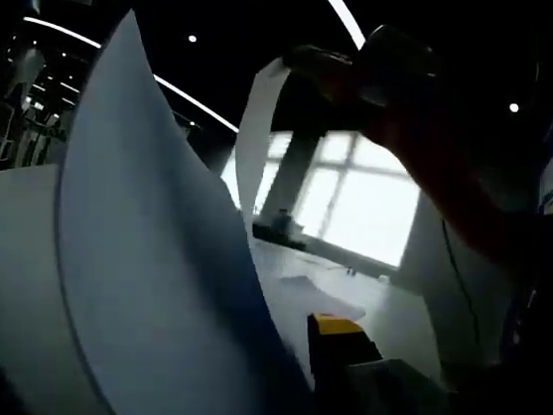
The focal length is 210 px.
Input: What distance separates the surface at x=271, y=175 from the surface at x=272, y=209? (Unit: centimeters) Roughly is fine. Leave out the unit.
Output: 72
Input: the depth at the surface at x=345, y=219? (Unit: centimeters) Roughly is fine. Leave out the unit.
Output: 273
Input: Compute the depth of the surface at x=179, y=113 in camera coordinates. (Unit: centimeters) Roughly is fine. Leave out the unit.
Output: 477
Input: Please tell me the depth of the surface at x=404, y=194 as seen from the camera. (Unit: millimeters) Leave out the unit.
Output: 2310
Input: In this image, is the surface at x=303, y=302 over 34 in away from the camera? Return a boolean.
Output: false
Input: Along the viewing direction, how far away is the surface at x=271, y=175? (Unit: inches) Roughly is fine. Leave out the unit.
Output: 153
